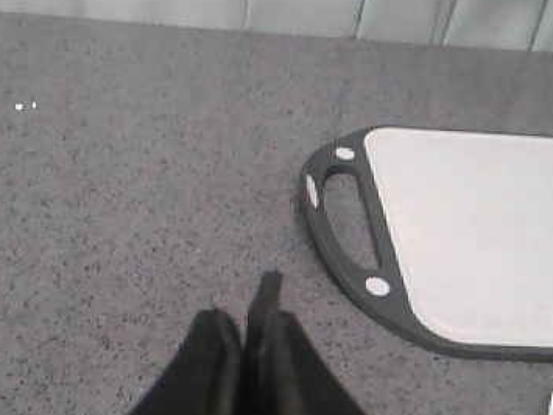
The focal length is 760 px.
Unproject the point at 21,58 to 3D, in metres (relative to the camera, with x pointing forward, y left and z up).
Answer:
(0.667, 0.225, 0.131)

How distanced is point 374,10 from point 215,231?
36.7 centimetres

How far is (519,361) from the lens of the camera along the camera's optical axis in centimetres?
44.6

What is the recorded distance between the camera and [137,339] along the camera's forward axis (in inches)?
16.68

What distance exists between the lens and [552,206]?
22.35 inches

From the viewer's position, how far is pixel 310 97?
26.50 inches

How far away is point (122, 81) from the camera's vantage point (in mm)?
654

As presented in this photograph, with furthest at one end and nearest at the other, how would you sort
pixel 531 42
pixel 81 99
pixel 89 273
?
1. pixel 531 42
2. pixel 81 99
3. pixel 89 273

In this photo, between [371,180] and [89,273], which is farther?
[371,180]

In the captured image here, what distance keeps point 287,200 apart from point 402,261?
0.096 metres

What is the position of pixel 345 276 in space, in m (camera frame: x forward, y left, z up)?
(0.470, -0.042, -0.042)

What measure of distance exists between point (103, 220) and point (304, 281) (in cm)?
13.9

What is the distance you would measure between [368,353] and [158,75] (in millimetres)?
346

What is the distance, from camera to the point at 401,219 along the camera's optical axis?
533 mm

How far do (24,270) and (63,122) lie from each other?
0.173 metres

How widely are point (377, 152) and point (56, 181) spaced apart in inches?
9.63

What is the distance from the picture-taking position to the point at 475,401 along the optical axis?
0.418m

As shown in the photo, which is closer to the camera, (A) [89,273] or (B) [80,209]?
(A) [89,273]

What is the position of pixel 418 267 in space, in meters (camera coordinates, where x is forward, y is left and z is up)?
(0.494, -0.091, -0.038)

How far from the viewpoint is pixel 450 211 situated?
1.794 ft

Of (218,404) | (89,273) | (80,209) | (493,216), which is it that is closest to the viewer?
(218,404)

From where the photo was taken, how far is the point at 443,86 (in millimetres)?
721

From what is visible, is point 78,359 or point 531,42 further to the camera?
point 531,42
